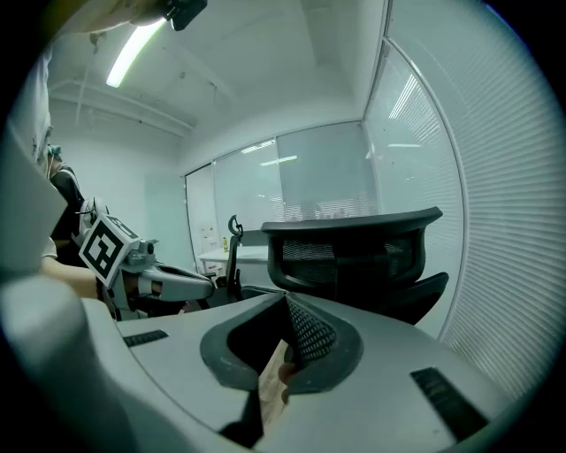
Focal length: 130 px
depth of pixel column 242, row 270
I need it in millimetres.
Approximately 2148 millimetres.

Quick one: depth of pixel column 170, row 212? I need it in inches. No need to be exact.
Roughly 89 inches.

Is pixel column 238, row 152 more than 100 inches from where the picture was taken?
No.

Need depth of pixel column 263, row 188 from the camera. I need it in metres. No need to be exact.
About 1.90 metres.

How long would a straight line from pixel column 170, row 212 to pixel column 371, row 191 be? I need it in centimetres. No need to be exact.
Just about 357 centimetres.

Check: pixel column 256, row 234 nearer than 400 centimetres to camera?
Yes.

